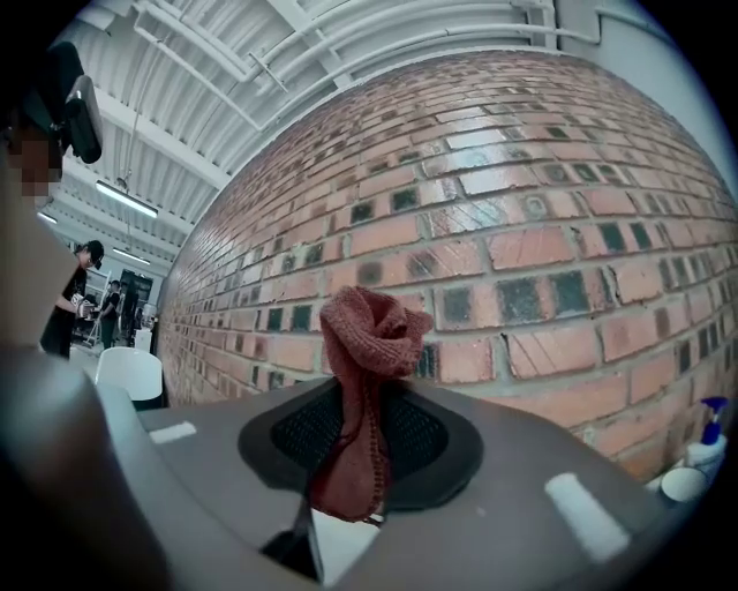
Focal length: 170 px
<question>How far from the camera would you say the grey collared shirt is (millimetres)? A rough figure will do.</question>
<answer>This photo doesn't show any grey collared shirt.</answer>
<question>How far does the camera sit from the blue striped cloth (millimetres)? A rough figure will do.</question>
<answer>I don't see the blue striped cloth anywhere in the frame.</answer>
